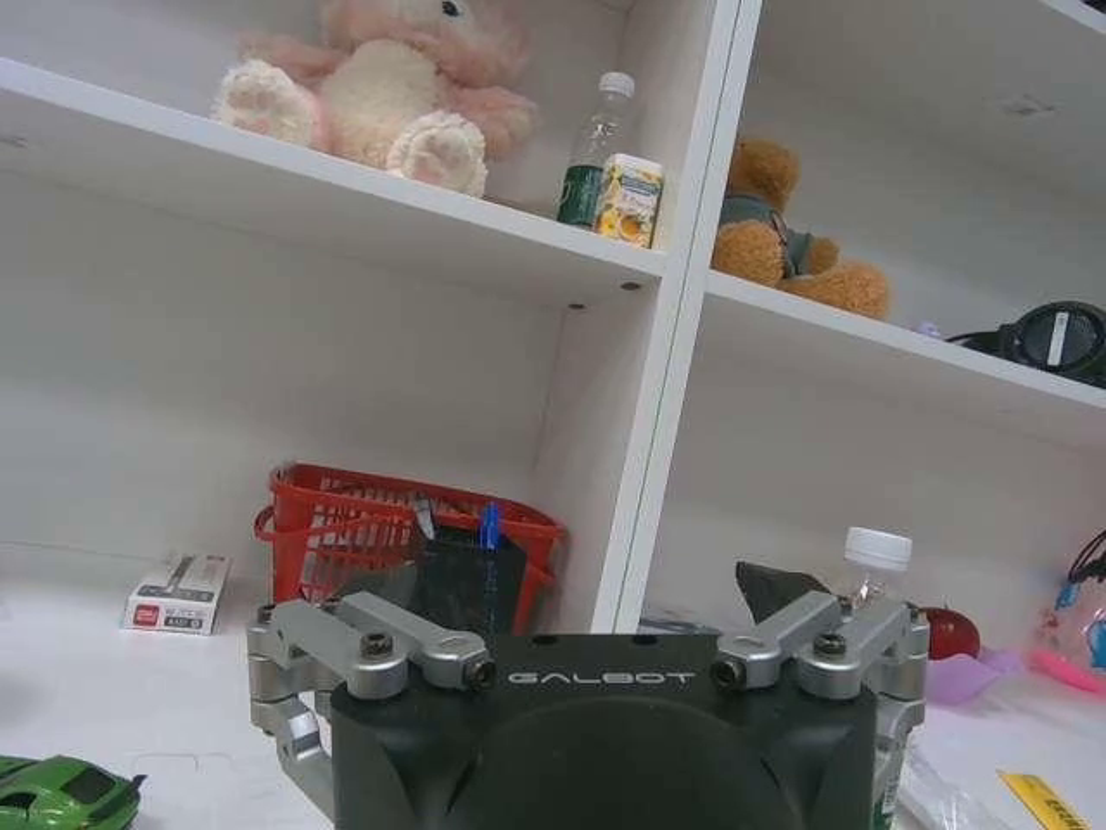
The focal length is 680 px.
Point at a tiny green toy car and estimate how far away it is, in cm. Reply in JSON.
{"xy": [56, 794], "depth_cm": 25.2}
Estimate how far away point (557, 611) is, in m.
0.58
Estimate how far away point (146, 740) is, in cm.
34.1
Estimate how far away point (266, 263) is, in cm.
65.4
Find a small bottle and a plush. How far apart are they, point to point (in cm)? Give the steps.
Small bottle: at (600, 137), depth ≈ 60.1 cm
Plush: at (401, 94), depth ≈ 55.5 cm
Gap across the image ≈ 16.9 cm
Depth gap = 60.1 − 55.5 = 4.6 cm
Straight-line distance = √(gap across the image² + depth gap²) = √(16.9² + 4.6²) = 17.5 cm
